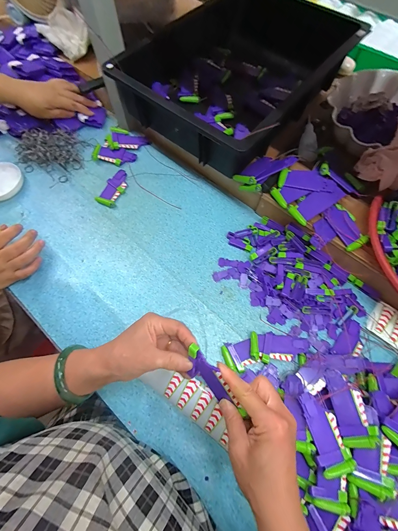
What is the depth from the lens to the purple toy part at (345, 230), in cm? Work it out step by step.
Opposite edges: (331, 206), (360, 247)
Actual size across the view ~ 8.3 cm
Size in the image = sqrt((360 - 331)**2 + (247 - 206)**2) = 50 px
Focal length ~ 240 px
Distance from the camera = focal length * actual size / size in the image = 240 * 8.3 / 50 = 39.8 cm
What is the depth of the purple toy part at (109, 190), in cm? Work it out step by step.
Opposite edges: (125, 171), (100, 204)
Actual size across the view ~ 8.6 cm
Size in the image = sqrt((125 - 100)**2 + (204 - 171)**2) = 41 px
Distance from the camera = focal length * actual size / size in the image = 240 * 8.6 / 41 = 50.3 cm
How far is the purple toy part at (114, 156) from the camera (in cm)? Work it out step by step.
Opposite edges: (93, 150), (135, 161)
Actual size across the view ~ 9.6 cm
Size in the image = sqrt((135 - 93)**2 + (161 - 150)**2) = 43 px
Distance from the camera = focal length * actual size / size in the image = 240 * 9.6 / 43 = 53.6 cm
